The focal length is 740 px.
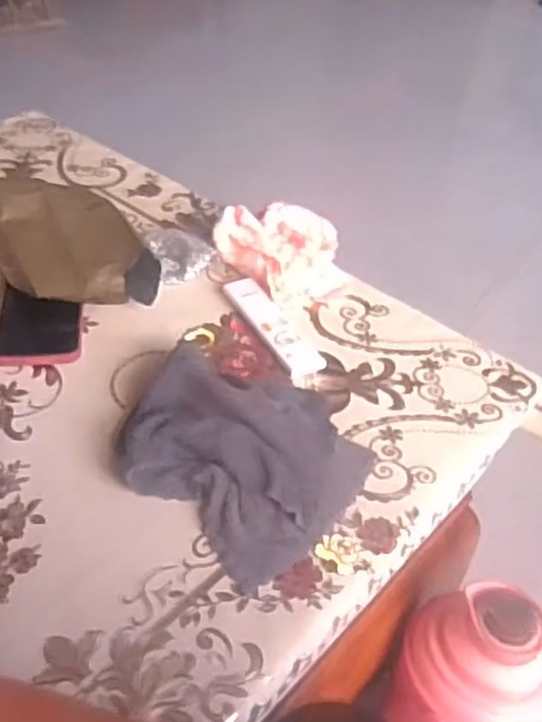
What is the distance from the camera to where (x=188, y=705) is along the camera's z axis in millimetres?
449

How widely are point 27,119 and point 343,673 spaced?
81.7 centimetres

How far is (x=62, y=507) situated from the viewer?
54.5 cm

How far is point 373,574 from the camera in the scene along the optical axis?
53.5cm

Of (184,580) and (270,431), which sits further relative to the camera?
(270,431)

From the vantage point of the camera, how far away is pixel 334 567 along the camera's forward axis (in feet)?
1.734

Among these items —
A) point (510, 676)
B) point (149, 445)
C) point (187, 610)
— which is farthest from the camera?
point (510, 676)

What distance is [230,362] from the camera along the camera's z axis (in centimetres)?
67.6

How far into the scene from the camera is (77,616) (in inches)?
19.09

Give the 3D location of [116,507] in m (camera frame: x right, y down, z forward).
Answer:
(-0.117, 0.110, 0.551)

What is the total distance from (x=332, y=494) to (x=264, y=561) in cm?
7.7

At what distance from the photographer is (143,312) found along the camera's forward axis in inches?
27.87

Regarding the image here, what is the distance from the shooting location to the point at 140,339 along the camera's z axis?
68.3 cm

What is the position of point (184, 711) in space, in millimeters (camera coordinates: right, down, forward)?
(-53, 213, 446)

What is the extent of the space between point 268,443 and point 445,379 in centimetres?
20.2

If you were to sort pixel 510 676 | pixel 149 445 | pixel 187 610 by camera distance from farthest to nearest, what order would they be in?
pixel 510 676 > pixel 149 445 > pixel 187 610

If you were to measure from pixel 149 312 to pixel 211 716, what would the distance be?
37.8 cm

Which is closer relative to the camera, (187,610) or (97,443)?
(187,610)

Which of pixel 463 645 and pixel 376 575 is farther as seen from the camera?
pixel 463 645

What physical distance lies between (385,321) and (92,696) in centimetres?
44.5

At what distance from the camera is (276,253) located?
77.2 centimetres

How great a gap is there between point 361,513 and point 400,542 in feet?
0.114

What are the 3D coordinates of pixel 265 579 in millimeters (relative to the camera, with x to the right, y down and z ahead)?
(-4, 152, 516)
